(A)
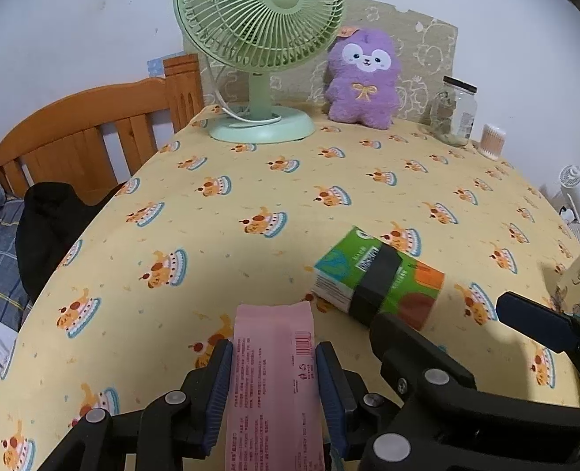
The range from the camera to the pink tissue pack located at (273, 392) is 9.8 centimetres.
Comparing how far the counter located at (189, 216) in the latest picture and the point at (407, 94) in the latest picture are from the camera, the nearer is the counter located at (189, 216) in the latest picture.
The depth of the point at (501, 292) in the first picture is 17.5 centimetres.
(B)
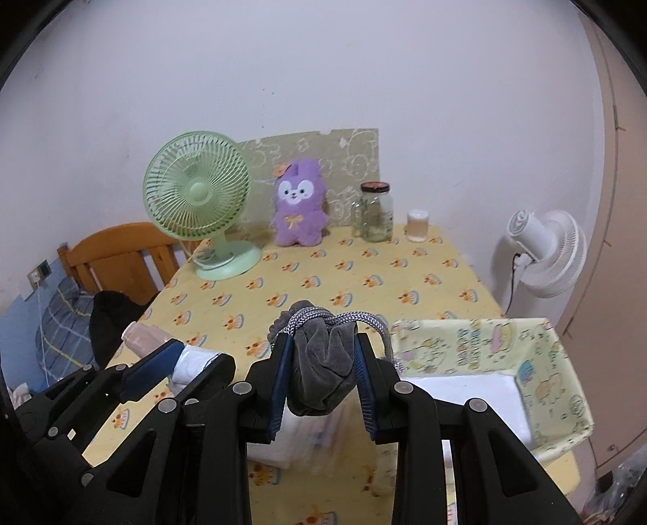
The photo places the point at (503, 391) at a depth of 22.2 centimetres.
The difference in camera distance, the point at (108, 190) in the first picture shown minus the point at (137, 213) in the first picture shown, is 43.5 centimetres.
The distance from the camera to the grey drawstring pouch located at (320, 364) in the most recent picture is 11.0 centimetres.
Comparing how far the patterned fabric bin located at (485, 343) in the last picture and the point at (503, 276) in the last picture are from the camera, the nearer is the patterned fabric bin located at (485, 343) in the last picture.
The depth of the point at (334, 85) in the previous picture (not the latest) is 45.2 centimetres.
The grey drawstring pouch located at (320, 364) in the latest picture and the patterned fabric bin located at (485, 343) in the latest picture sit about 22.0 centimetres from each other.
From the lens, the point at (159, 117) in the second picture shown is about 51.5 centimetres away.
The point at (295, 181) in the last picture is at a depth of 58.4 centimetres.
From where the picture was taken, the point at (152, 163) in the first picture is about 32.7 centimetres away.
